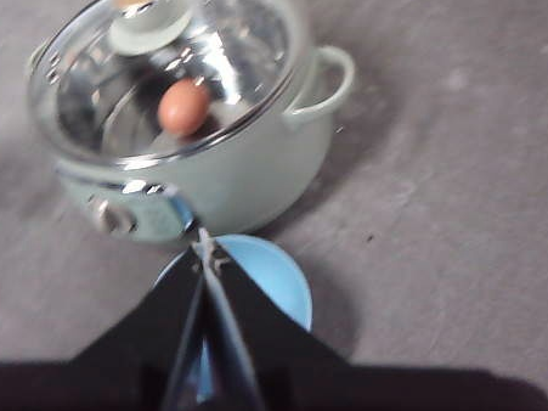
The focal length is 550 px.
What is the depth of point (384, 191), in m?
0.466
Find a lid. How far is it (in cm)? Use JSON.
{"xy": [216, 24], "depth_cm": 50.7}
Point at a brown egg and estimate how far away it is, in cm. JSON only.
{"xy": [185, 103], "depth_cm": 47.4}
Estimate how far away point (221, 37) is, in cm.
51.6
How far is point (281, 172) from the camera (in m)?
0.420
